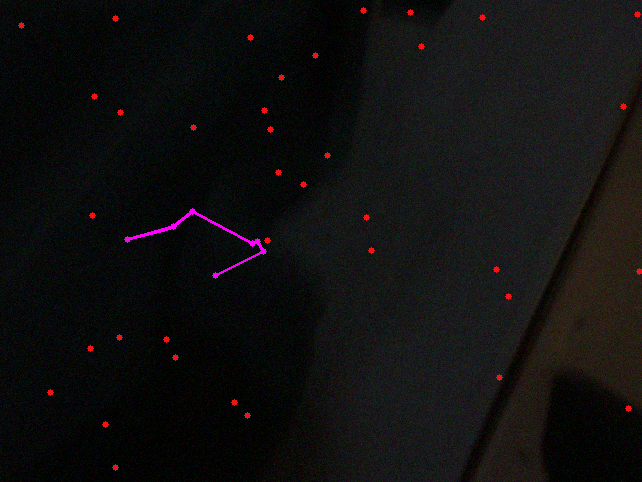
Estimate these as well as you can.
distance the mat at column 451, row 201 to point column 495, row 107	5.3 cm
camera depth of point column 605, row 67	31.1 cm
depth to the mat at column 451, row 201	28.4 cm
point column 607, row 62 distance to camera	31.2 cm
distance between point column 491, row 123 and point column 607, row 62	7.4 cm
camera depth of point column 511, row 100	29.8 cm
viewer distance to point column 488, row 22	30.3 cm
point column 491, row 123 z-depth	29.4 cm
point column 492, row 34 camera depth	30.2 cm
